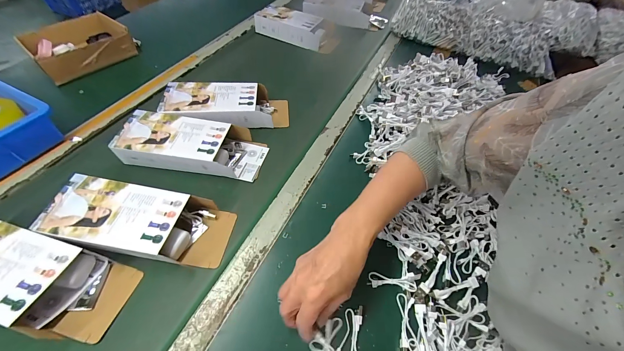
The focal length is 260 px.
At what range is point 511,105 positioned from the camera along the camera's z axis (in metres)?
0.267

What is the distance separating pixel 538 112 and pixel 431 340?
283 mm

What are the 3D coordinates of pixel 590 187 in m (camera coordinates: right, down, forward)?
(0.206, 0.009, 0.196)

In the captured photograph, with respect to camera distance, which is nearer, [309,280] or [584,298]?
[584,298]

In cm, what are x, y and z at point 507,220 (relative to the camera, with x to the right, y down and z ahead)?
(19.6, 4.5, 26.6)

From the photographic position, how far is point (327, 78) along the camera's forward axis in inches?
34.26

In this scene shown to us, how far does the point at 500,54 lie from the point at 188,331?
930mm

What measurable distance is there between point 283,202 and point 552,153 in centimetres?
35.1

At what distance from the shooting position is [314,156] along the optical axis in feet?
1.703

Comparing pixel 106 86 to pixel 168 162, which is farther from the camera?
pixel 106 86

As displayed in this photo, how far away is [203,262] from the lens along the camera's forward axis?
39.5 centimetres

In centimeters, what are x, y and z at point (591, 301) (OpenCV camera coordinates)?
(18.6, 8.4, 17.7)

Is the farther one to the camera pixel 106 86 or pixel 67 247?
pixel 106 86

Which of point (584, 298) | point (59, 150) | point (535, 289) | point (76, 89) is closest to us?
point (584, 298)

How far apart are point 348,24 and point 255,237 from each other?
0.736 metres

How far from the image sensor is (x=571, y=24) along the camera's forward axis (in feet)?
2.521

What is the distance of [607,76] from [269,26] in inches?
30.48

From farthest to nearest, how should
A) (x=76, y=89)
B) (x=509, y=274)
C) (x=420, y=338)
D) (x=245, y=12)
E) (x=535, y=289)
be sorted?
(x=245, y=12) → (x=76, y=89) → (x=420, y=338) → (x=509, y=274) → (x=535, y=289)

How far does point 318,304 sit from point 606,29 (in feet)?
3.804

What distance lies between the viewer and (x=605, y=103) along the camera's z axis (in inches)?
7.22

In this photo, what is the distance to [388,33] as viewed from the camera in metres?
0.837

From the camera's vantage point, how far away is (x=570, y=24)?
770 mm

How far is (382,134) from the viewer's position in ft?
1.777
